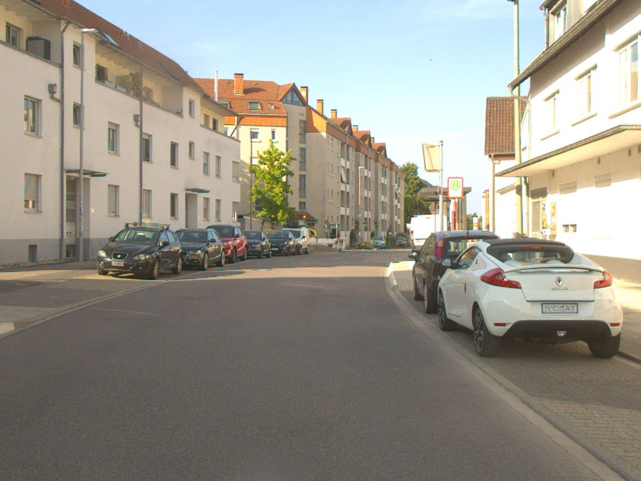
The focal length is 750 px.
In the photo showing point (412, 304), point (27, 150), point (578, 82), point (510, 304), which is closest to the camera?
point (510, 304)

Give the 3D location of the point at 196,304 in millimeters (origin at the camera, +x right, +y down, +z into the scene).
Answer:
(-2446, 1201, 14804)

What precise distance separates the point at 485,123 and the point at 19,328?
4275cm

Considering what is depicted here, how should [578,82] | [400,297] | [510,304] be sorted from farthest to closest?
[578,82], [400,297], [510,304]

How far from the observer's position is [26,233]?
89.7ft

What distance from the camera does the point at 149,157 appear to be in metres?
38.7

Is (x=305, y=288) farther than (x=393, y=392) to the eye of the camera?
Yes

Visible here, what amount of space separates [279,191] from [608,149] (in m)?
54.3

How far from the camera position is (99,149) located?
108 feet

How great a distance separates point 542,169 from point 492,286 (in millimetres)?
17368

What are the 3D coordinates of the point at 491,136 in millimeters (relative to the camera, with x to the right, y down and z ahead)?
(11087, -6446, 49320)

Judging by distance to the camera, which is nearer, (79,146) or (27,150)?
(27,150)

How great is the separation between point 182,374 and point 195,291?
991 cm

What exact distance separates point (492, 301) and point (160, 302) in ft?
26.6

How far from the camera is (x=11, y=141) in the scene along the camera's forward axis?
26320mm

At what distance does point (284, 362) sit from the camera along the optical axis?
860cm

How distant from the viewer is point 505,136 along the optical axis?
49.0 meters

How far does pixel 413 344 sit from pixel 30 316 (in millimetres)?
6575

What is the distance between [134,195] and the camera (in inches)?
1443

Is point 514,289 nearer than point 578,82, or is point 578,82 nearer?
point 514,289

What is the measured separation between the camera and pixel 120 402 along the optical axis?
650 cm

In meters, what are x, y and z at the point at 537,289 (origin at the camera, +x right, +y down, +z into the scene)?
(2.54, 0.55, 8.96)

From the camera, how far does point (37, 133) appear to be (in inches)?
1112
